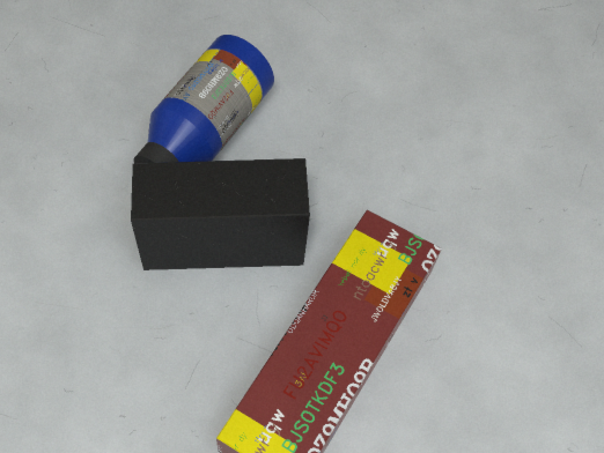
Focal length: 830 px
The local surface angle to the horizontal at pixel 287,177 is 0 degrees.
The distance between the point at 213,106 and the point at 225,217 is 9.6 centimetres.
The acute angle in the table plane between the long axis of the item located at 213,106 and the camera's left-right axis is 58 degrees.
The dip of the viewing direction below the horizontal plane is 60 degrees.
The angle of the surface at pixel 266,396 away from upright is 90 degrees.
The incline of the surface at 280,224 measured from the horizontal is 90 degrees.
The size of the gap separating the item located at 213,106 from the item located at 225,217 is 1.1 centimetres.
